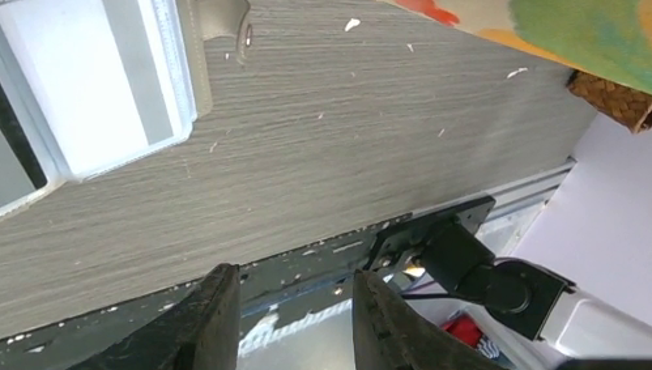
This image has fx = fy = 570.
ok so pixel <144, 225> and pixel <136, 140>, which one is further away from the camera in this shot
pixel <144, 225>

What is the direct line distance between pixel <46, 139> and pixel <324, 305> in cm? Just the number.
37.0

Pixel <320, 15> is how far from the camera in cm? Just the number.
30.6

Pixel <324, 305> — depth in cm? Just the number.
55.4

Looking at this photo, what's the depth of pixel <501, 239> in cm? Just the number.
80.8

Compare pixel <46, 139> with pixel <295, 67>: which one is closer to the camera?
pixel <46, 139>

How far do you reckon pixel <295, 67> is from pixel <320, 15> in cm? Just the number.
3.2

